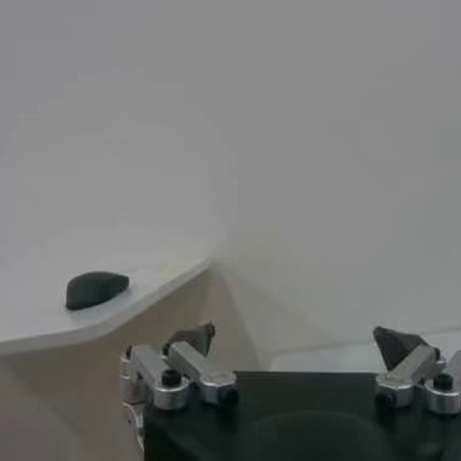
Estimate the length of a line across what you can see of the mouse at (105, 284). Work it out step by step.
Actual span ≈ 8.4 cm
Endpoints: (66, 297), (127, 277)
Apparent span = sqrt((127 - 66)^2 + (297 - 277)^2) = 64 px
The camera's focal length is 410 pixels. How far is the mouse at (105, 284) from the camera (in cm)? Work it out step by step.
Distance = focal length * actual span / apparent span = 410 * 8.4 / 64 = 53.8 cm
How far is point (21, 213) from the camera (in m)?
0.803
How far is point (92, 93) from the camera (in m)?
0.725
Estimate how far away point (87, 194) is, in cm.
77.2
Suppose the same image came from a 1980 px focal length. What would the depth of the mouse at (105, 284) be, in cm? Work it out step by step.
Distance = focal length * actual span / apparent span = 1980 * 8.4 / 64 = 259.9 cm
